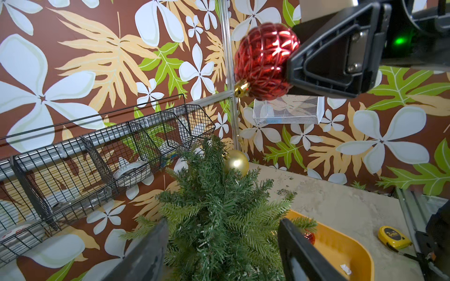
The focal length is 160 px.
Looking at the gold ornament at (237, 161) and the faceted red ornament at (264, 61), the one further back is the gold ornament.
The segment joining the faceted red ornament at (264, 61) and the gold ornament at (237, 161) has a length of 20.1 cm.
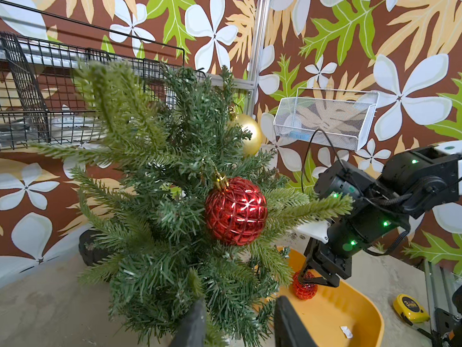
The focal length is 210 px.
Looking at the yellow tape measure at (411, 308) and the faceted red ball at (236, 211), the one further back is the yellow tape measure.
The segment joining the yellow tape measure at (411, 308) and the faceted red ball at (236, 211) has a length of 54.0 cm.
